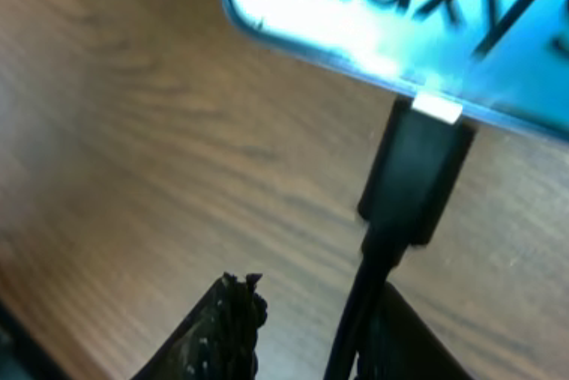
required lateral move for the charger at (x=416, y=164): Right
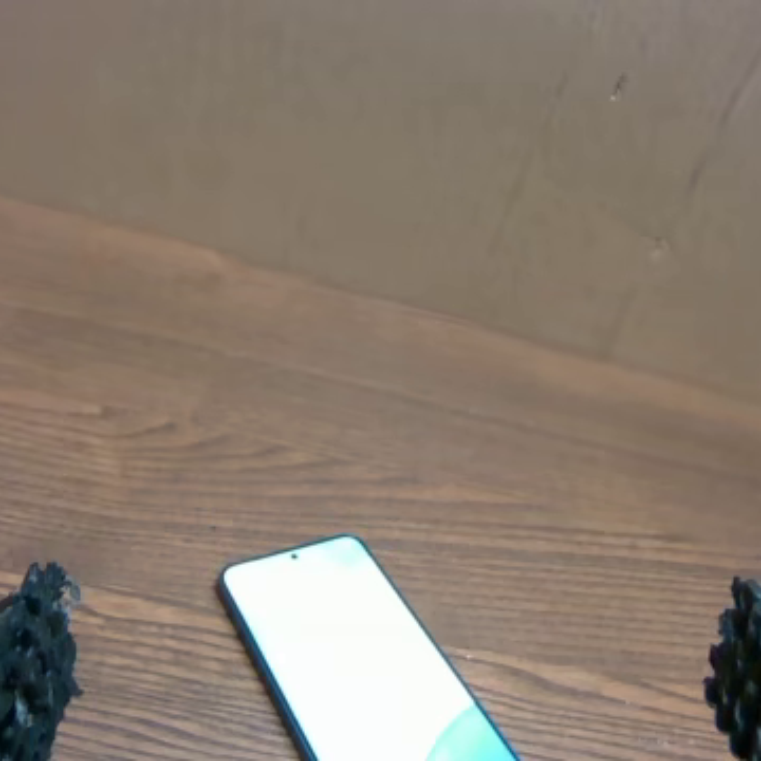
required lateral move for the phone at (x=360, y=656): Left
